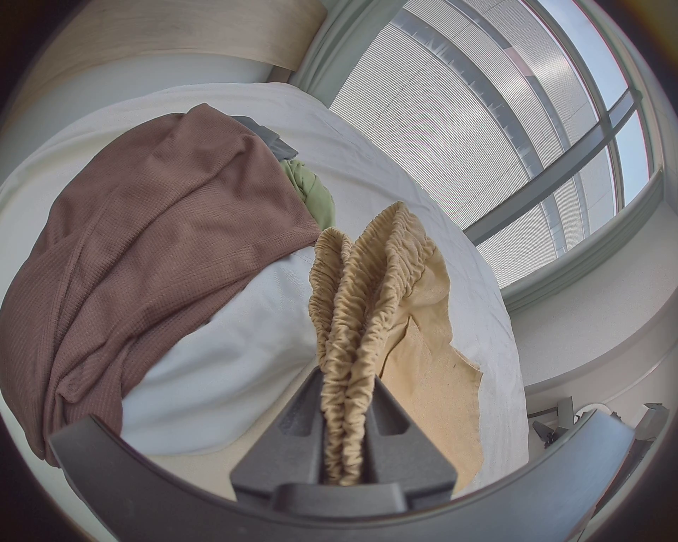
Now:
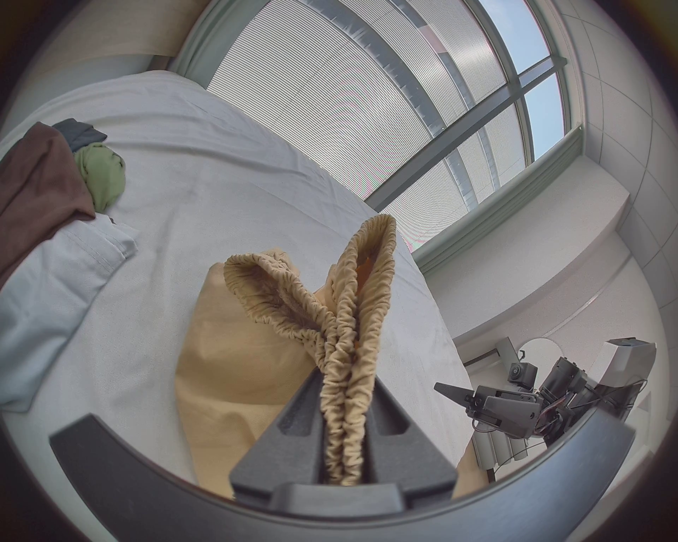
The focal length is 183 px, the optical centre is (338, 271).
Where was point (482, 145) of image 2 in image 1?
[578, 188]
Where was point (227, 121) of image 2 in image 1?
[360, 148]
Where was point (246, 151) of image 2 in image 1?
[387, 184]
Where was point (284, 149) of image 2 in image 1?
[405, 180]
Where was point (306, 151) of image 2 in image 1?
[415, 179]
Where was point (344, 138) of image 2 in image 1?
[452, 170]
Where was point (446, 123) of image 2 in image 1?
[546, 162]
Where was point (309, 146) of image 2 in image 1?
[418, 175]
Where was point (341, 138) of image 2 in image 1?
[449, 170]
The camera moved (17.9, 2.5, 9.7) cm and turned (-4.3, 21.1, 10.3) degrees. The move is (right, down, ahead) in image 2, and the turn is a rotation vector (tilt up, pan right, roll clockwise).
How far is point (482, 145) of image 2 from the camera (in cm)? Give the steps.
In image 1: (578, 188)
Lens distortion: too large to triangulate
Depth by eye ~ 101.6 cm
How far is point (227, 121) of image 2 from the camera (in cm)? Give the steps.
In image 1: (360, 148)
Lens distortion: too large to triangulate
Depth by eye ~ 50.0 cm
